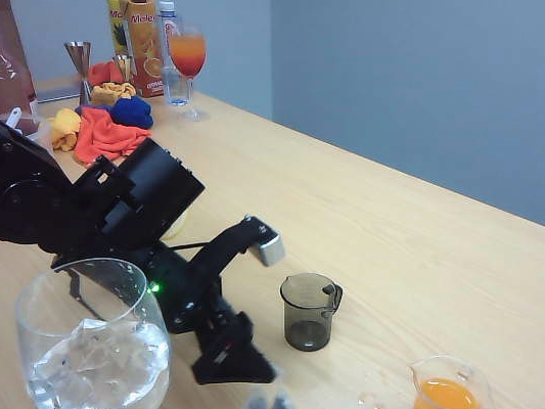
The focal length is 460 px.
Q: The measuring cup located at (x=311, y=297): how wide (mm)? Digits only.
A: 51
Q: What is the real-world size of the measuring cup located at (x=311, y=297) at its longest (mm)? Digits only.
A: 83
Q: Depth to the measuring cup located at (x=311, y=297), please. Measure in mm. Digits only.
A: 489
